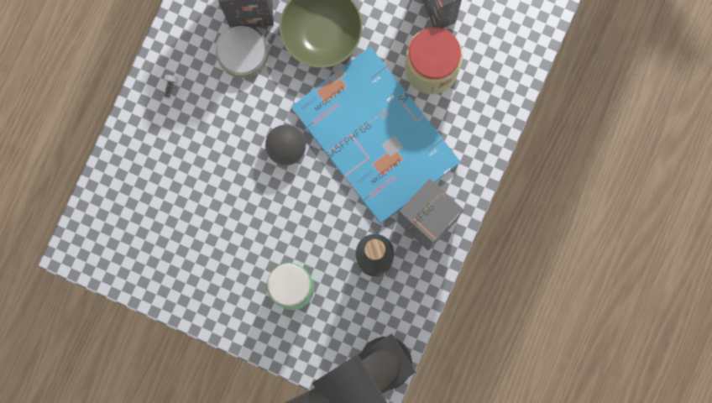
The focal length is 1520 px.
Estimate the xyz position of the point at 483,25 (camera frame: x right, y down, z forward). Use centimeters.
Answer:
(21.1, -29.1, 251.5)

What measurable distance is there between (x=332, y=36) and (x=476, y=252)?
2.766 ft

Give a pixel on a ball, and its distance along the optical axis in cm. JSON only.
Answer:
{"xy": [285, 144], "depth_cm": 243.2}

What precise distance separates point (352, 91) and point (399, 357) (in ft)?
1.486

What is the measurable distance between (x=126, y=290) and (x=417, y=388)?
2.940 feet

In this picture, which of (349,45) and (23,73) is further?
(23,73)

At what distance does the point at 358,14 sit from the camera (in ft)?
8.085

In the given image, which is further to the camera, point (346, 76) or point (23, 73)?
point (23, 73)

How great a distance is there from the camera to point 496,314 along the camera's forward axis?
319.1 centimetres

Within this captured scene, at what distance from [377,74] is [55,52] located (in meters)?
1.028

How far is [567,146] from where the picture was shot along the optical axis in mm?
3224

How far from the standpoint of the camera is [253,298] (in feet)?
8.121

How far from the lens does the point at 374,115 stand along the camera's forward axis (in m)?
2.483

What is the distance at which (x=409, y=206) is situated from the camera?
7.516ft

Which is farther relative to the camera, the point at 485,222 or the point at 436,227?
the point at 485,222

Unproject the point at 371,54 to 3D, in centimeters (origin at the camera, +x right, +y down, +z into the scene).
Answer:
(2.5, -24.2, 249.3)

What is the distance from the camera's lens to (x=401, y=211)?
7.514ft

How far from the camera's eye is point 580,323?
318.8 centimetres

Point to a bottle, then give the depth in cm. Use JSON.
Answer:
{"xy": [374, 254], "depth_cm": 224.9}
